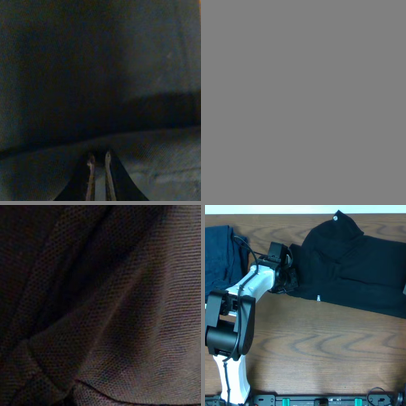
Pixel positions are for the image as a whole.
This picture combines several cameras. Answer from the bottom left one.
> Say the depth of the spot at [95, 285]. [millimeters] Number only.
94
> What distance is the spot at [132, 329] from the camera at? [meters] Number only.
0.104
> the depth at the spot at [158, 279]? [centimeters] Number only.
10.3
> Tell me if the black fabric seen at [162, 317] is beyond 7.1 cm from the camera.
yes
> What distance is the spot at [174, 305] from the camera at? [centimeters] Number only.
11.1
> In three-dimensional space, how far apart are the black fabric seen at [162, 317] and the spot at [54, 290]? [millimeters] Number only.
44
